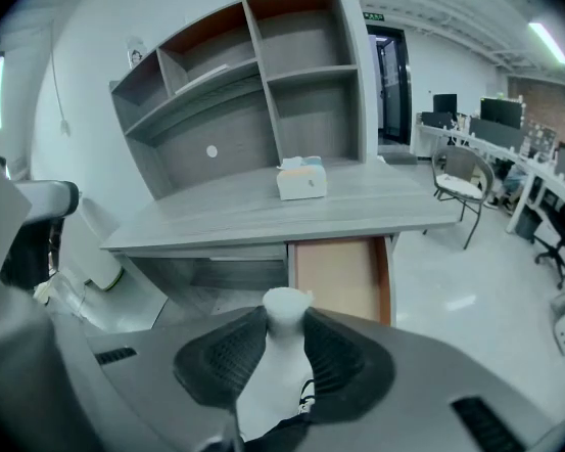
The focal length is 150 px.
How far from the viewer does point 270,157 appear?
57.0 cm

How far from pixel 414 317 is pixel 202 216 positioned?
1050 millimetres

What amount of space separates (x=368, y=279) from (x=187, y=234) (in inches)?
14.88

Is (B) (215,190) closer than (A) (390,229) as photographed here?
No

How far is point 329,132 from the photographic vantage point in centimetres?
48.8

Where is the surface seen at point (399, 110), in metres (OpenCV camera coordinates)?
(2.308, -2.324, 2.214)

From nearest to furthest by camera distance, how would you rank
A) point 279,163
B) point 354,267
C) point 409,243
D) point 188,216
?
1. point 354,267
2. point 188,216
3. point 279,163
4. point 409,243

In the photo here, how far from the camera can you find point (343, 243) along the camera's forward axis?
0.31 meters

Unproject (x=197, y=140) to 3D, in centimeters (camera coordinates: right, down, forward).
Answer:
(-34.8, -35.5, 54.9)

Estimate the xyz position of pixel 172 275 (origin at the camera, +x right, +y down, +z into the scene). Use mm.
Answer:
(-533, 232, 627)

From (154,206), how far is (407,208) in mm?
816

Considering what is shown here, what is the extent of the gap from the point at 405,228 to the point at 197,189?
0.63 metres

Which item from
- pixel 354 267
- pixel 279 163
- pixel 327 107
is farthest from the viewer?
pixel 279 163

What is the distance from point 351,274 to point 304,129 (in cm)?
49.0

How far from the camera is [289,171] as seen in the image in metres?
0.27

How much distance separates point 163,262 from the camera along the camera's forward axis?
591mm

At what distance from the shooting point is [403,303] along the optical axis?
0.67 metres

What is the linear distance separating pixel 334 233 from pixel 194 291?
0.85 metres

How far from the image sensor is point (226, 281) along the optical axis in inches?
27.62

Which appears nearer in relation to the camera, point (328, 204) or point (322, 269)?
point (328, 204)

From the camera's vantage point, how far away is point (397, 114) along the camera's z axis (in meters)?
2.30

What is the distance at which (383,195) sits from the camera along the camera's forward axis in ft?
0.81

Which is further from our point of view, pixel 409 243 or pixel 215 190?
pixel 409 243
